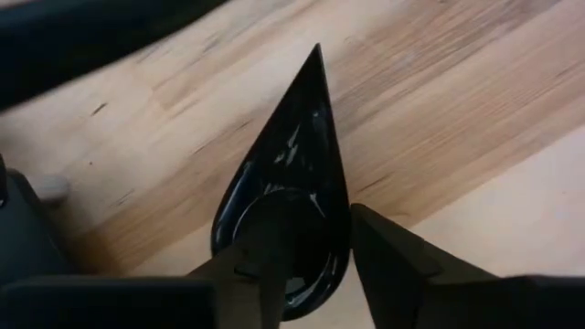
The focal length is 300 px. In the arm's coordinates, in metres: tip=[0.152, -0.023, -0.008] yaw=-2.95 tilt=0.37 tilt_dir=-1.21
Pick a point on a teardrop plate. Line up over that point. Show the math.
Teardrop plate: at (297, 174)
Going straight down, the gripper lands at: (321, 219)
Offset right in the picture ~ -0.009 m
Offset up in the picture ~ 0.017 m
Picture right, in the arm's axes = (cos(yaw), sin(yaw)) = (cos(-2.95), sin(-2.95)) = (-0.982, -0.190)
Picture up, in the arm's axes = (-sin(yaw), cos(yaw)) = (0.190, -0.982)
Move = offset right * picture right + offset up * picture up = -0.009 * (-0.982, -0.190) + 0.017 * (0.190, -0.982) = (0.012, -0.015) m
Goal = tip + move = (0.152, -0.023) + (0.012, -0.015) = (0.164, -0.038) m
Length of the move = sqrt(0.012**2 + (-0.015)**2) = 0.019 m
Lined up before moving (within 0.02 m)? 0.019 < 0.02, so yes
